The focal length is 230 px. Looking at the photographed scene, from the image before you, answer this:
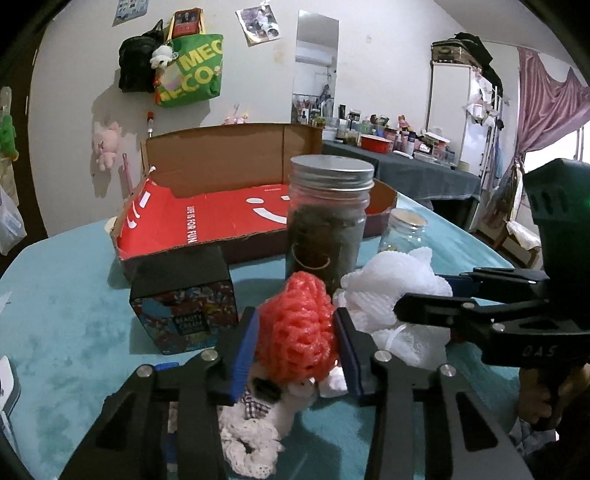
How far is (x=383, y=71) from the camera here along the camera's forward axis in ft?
3.743

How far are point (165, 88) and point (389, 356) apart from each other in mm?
1169

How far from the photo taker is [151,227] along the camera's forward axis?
264 millimetres

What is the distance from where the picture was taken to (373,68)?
1110 millimetres

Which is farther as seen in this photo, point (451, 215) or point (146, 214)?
point (451, 215)

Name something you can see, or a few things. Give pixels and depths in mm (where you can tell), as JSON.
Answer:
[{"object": "red mesh ball", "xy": [295, 325]}, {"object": "pouf", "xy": [398, 295], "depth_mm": 122}, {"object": "patterned tin", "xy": [184, 295], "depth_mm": 127}, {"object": "cream crochet scrunchie", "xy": [251, 439], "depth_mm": 87}, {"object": "small white plush", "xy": [299, 395], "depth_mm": 116}]

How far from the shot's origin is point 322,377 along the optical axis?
0.102m

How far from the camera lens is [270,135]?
414 millimetres

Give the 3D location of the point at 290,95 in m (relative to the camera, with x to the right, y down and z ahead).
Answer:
(-0.029, -0.927, 1.075)

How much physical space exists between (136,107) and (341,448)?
1.397 metres

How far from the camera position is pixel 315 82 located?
3.138 m

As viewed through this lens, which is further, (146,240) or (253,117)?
(253,117)

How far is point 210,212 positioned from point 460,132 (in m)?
1.918

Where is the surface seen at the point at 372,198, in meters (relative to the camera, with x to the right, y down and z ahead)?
(0.118, -0.088, 0.325)

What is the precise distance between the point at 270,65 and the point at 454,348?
1.406m

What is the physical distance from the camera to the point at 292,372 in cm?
9.7

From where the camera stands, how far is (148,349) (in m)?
0.146

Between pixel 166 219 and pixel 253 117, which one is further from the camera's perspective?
pixel 253 117
